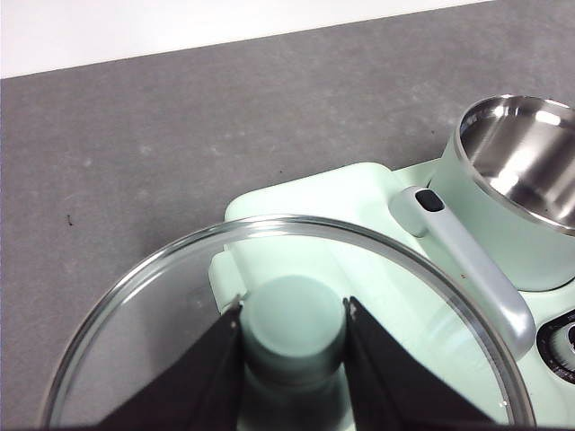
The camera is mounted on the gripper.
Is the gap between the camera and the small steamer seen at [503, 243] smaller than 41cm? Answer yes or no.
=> yes
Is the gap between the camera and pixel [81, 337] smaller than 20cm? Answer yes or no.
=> yes
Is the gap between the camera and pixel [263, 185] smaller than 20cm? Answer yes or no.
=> no
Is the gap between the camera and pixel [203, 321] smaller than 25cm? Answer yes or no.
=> yes
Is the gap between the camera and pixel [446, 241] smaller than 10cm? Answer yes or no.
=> no
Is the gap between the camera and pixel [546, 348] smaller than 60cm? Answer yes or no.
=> yes
